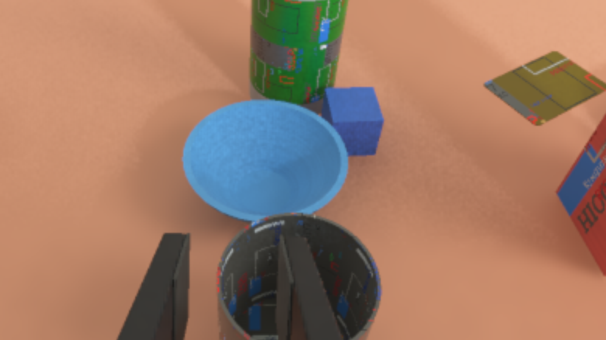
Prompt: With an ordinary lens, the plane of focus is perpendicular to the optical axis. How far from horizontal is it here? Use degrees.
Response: 42 degrees.

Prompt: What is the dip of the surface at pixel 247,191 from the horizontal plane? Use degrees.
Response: 0 degrees.

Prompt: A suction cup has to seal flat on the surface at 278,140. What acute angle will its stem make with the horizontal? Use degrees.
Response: 42 degrees.

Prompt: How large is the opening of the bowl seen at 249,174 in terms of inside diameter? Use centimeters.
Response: 9.0 cm.

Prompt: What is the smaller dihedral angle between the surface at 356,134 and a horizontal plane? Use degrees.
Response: 90 degrees.

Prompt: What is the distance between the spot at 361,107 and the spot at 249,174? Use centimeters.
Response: 8.5 cm.

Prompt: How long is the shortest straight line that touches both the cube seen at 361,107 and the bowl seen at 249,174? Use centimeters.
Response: 0.5 cm.

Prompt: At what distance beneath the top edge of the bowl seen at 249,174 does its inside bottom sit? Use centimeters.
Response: 3.4 cm.

